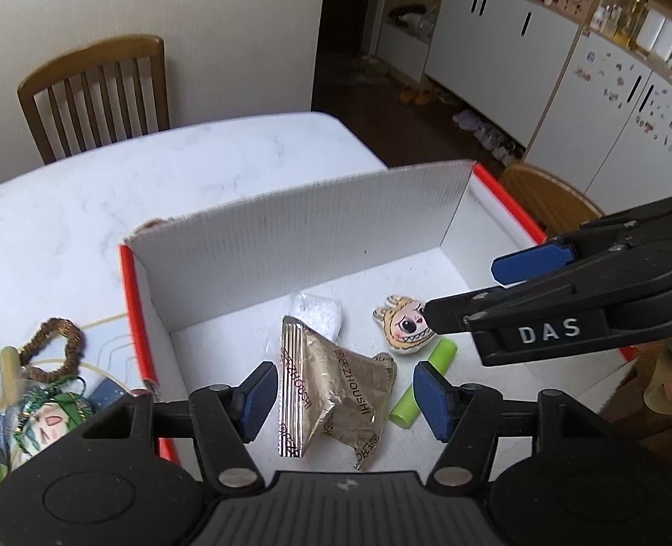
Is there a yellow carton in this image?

nope

Which is nearer in depth, the spot at pixel [620, 369] or the spot at pixel [129, 211]? Use a full sentence.

Looking at the spot at pixel [620, 369] and the spot at pixel [129, 211], the camera sits closer to the spot at pixel [620, 369].

Locate the white table and estimate the distance from the camera (cm). (Use "none" if it's out of view.)

[104, 185], 37.3 cm

Q: distance between the spot at pixel [263, 435] and the gold foil packet at pixel [331, 391]? Use a full sentence. (Use "none" if it's out of view.)

The distance from the spot at pixel [263, 435] to the gold foil packet at pixel [331, 391] is 6.6 cm.

